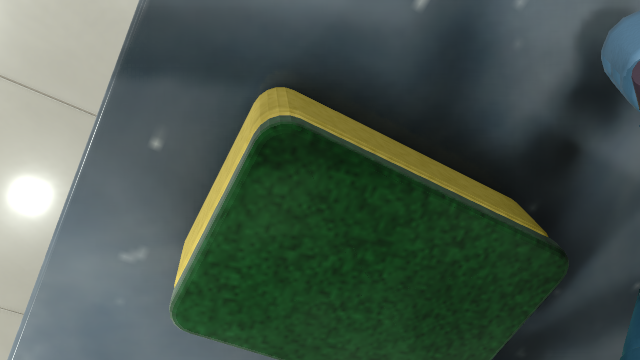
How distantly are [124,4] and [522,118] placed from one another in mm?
970

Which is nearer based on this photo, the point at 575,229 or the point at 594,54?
the point at 594,54

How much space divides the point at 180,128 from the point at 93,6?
0.956 metres

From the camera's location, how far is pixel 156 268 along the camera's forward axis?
153 millimetres

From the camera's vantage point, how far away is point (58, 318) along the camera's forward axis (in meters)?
0.157

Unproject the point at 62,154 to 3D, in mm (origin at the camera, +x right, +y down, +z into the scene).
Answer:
(-573, -57, 1061)

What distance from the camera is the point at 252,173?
107 mm

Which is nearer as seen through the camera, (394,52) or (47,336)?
(394,52)

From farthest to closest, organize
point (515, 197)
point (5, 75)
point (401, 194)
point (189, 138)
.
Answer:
point (5, 75) > point (515, 197) > point (189, 138) > point (401, 194)

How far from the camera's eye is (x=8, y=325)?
1.251 m

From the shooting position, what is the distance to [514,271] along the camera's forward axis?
12.9cm

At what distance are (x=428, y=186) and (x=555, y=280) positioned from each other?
1.97 inches

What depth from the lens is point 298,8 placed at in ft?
0.402

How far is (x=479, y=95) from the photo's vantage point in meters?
0.139

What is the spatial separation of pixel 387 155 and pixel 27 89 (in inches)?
42.76

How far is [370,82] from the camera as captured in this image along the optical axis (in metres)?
0.134

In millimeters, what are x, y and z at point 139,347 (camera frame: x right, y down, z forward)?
(-63, 58, 167)

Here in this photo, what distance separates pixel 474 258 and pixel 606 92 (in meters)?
0.068

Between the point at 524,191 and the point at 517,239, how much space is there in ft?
0.124

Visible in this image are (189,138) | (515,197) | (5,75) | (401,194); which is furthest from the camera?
(5,75)

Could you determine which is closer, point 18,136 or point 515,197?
point 515,197

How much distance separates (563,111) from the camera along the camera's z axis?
145 millimetres

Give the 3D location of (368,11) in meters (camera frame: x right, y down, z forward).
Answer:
(0.013, -0.044, 0.125)
